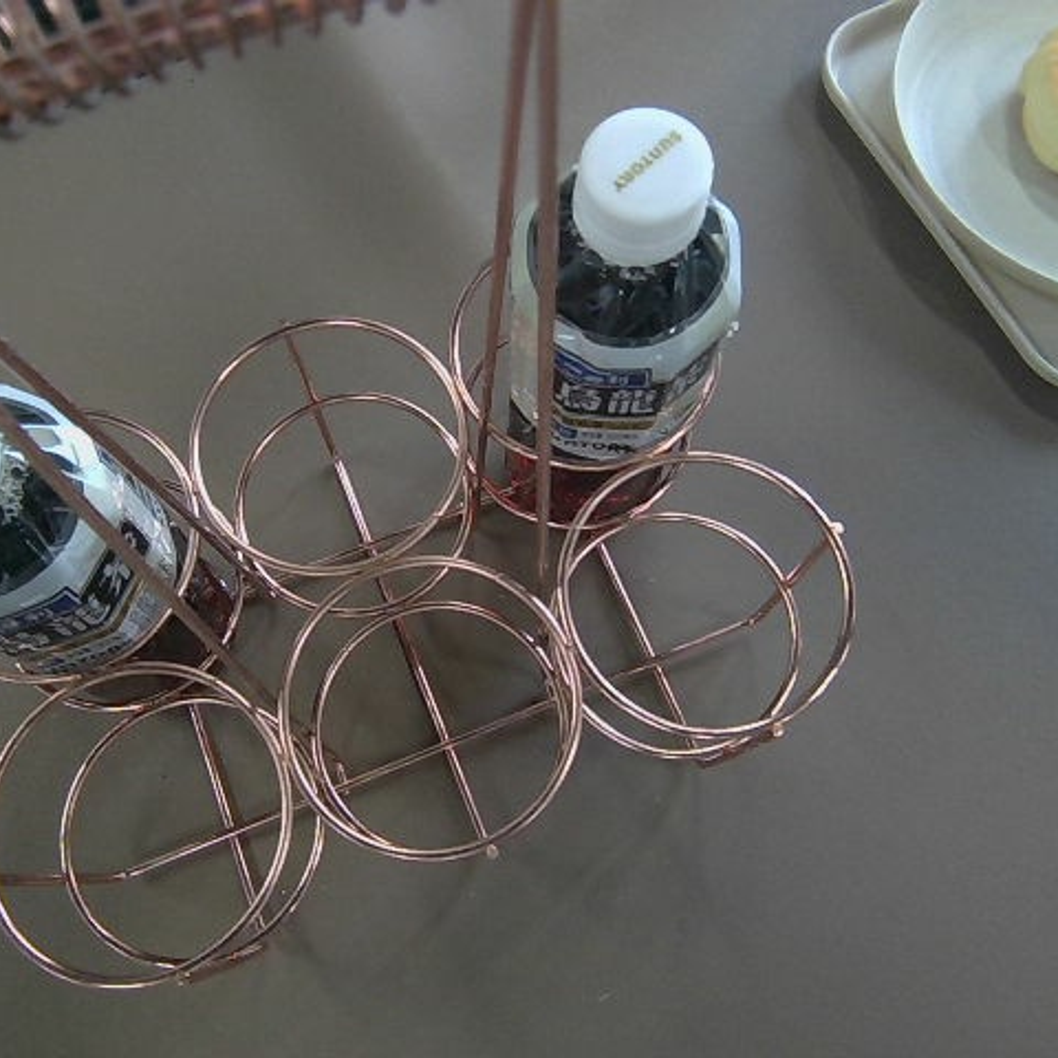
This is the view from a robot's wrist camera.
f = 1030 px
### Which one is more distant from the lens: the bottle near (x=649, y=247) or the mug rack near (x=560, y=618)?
The mug rack.

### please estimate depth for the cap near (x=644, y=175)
22.5 centimeters.

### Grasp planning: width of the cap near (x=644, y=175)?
2.9 centimeters.

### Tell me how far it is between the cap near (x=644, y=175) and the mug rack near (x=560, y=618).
13.0 centimeters.

